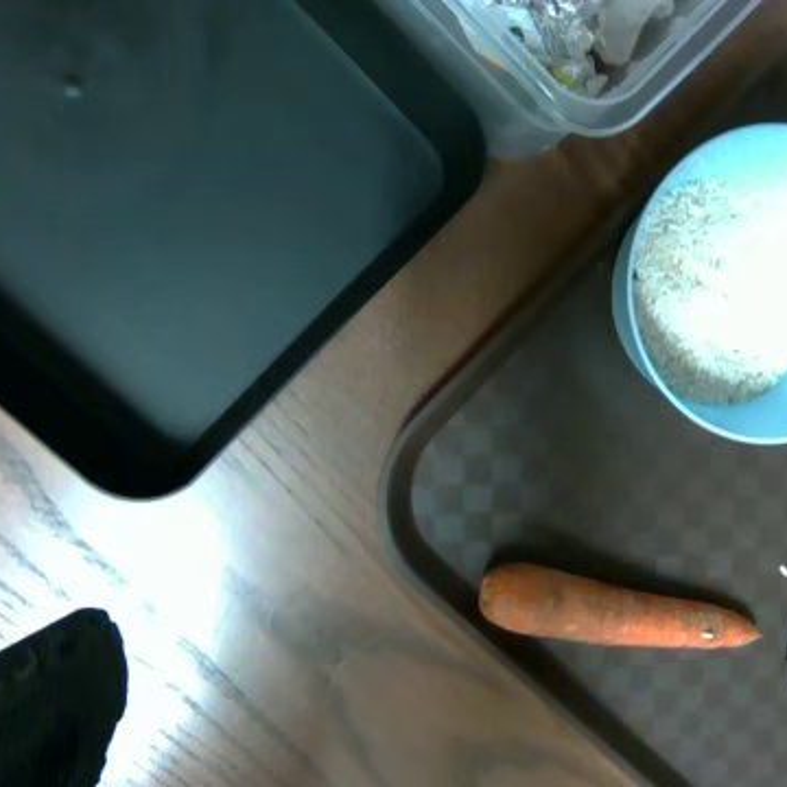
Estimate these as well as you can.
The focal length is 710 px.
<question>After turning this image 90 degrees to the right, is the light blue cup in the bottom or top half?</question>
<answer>bottom</answer>
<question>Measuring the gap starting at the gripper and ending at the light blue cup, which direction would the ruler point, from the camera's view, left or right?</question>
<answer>right</answer>
